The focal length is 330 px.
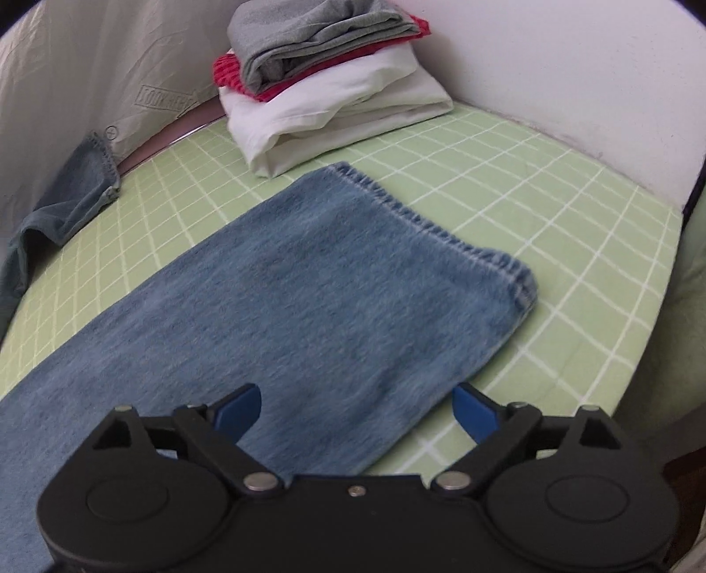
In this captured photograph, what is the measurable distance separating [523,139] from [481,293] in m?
0.26

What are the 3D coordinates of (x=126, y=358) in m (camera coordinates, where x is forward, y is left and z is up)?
(0.191, 0.167, -0.037)

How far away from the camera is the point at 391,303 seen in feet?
0.63

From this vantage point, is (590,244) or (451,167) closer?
(590,244)

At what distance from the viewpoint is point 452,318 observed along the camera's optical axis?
0.18 metres

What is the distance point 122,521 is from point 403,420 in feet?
0.43

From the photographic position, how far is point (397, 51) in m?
0.30

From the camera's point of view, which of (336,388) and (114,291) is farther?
(114,291)

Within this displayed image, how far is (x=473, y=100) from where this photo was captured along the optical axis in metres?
0.38

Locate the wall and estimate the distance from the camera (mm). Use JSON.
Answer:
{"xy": [552, 66], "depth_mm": 254}

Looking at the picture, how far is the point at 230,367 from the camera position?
17.8 centimetres

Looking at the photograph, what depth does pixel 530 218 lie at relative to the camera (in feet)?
0.76

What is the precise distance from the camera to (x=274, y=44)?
25.5cm

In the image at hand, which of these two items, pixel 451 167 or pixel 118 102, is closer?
pixel 451 167

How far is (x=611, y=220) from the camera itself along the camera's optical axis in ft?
0.72

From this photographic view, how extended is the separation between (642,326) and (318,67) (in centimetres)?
39.6

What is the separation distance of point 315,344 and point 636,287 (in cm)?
22.9

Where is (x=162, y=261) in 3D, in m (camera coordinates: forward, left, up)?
(0.261, 0.180, 0.042)
